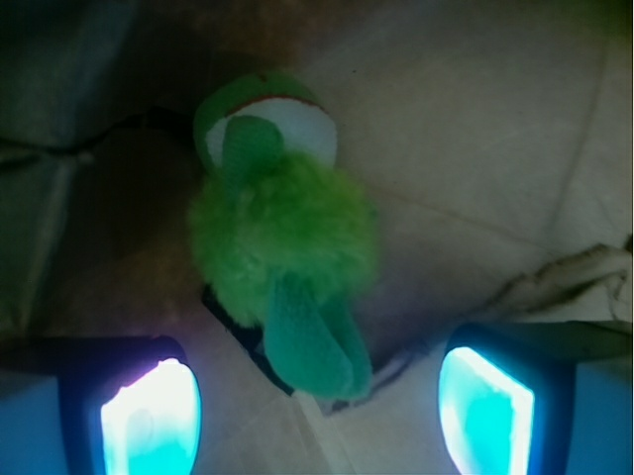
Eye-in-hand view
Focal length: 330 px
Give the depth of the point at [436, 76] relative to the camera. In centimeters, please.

8.8 cm.

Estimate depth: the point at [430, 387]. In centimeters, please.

9.2 cm.

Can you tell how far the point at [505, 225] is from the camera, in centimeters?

8.6 cm.

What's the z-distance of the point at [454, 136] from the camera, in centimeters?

8.8 cm.

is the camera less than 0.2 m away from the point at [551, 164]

Yes.

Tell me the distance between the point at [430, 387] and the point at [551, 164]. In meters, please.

0.069 m.

